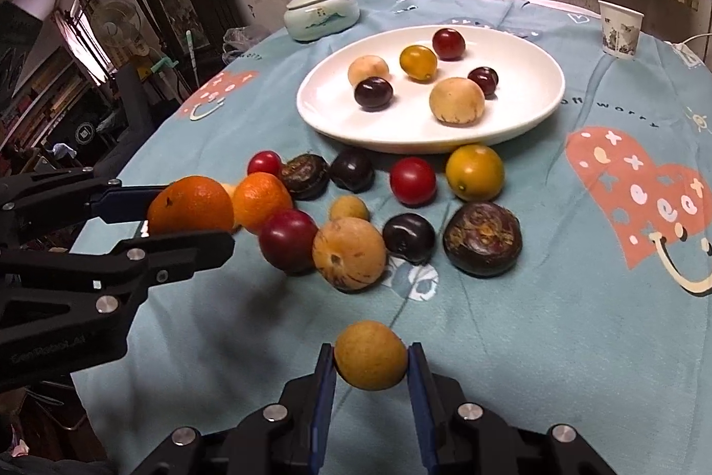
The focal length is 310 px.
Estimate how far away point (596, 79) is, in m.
0.238
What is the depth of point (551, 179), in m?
0.190
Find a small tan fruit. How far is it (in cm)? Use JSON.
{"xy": [455, 99], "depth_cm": 20.6}
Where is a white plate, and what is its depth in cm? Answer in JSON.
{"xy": [532, 81], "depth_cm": 23.1}
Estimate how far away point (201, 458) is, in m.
0.060
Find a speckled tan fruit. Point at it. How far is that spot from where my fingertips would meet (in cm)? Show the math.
Where the fingertips would meet: pixel (376, 360), depth ≈ 12.9 cm
Speckled tan fruit: pixel (370, 355), depth ≈ 10.6 cm
Ahead = object depth - fingertip depth = 10.6 - 12.9 = -2.3 cm
Right of the fingertips ≈ -0.2 cm
Down from the fingertips ≈ -0.8 cm
Distance = √(ahead² + right² + down²) = √((-2.3)² + (-0.2)² + (-0.8)²) = 2.4 cm
